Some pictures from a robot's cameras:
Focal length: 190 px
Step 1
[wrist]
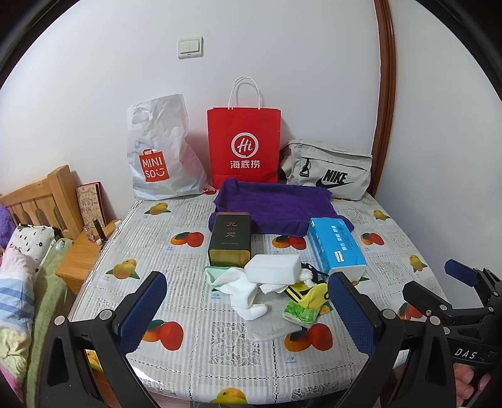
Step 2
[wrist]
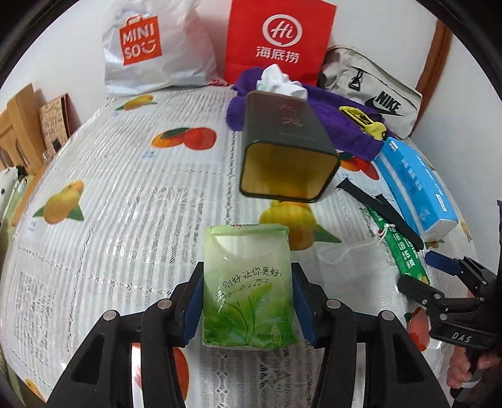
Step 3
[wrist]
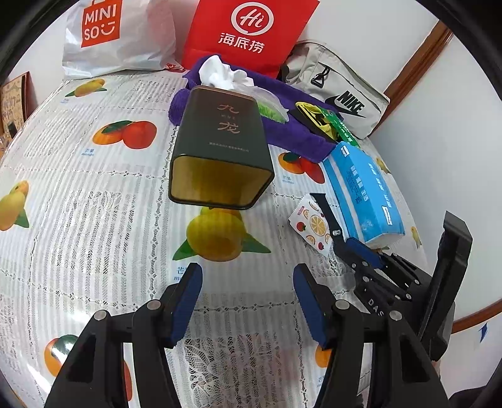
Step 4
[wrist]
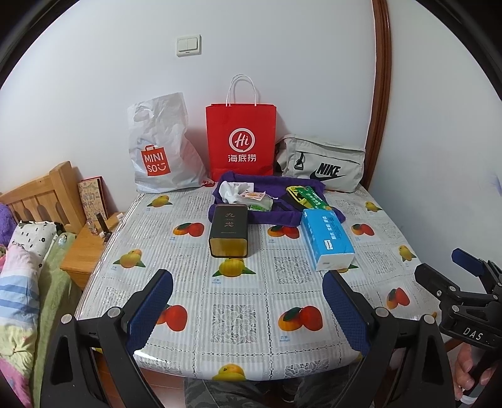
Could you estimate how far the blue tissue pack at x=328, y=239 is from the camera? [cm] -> 39.0 centimetres
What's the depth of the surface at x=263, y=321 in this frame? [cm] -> 30.5 centimetres
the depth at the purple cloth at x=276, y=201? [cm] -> 59.3 centimetres
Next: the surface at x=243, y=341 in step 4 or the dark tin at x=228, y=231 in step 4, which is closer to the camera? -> the surface at x=243, y=341 in step 4
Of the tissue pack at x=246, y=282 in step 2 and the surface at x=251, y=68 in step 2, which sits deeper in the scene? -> the surface at x=251, y=68 in step 2
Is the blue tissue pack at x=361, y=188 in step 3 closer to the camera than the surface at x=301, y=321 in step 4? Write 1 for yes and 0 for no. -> 1
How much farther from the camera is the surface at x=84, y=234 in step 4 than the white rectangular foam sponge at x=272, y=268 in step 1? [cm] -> 39.6 centimetres
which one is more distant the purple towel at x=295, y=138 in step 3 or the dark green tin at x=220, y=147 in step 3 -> the purple towel
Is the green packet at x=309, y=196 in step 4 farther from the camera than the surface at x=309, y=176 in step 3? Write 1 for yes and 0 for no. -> 1
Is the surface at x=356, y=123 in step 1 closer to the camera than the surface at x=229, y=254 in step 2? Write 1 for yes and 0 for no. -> 0
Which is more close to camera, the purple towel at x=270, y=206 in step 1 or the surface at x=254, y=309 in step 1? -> the surface at x=254, y=309 in step 1
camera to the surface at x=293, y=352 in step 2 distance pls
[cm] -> 10.7 centimetres
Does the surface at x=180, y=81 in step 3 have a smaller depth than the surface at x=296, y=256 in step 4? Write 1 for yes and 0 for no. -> 1
